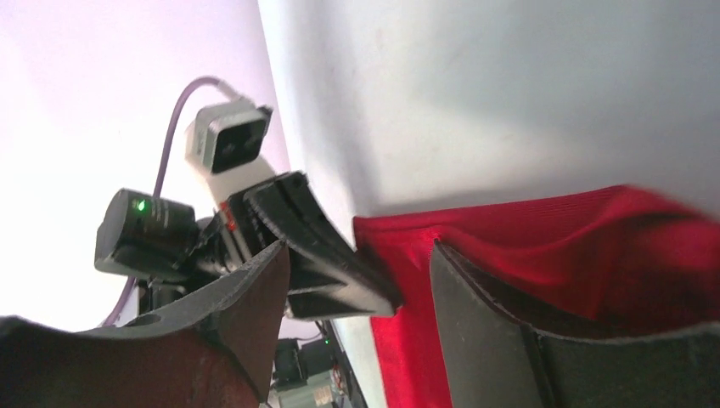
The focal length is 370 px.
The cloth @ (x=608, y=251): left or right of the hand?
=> right
